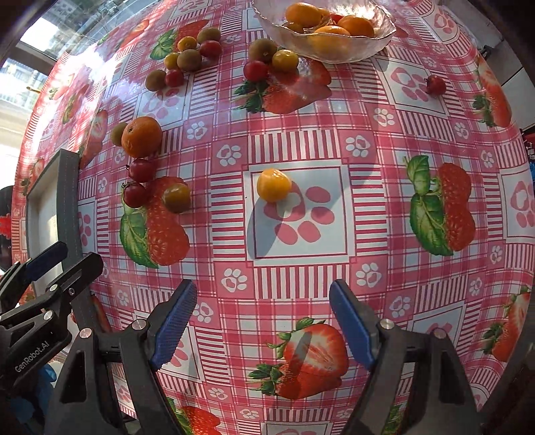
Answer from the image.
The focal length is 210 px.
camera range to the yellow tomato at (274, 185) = 12.6 centimeters
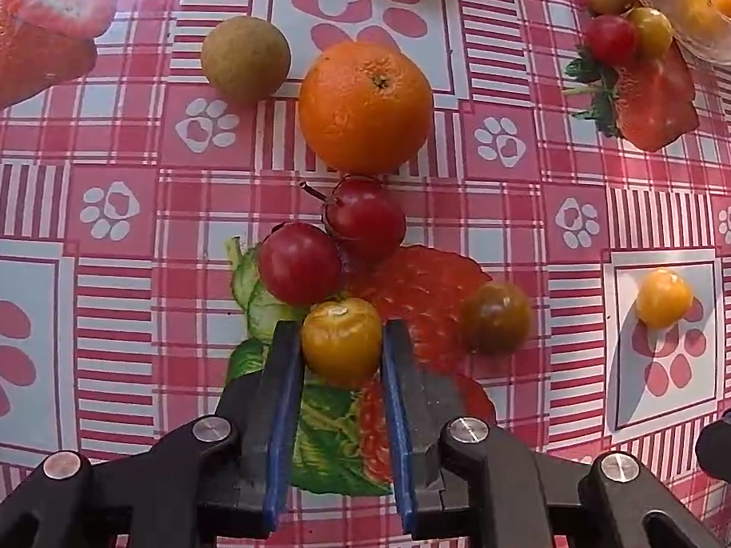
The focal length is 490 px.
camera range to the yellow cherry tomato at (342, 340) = 11.2 centimeters
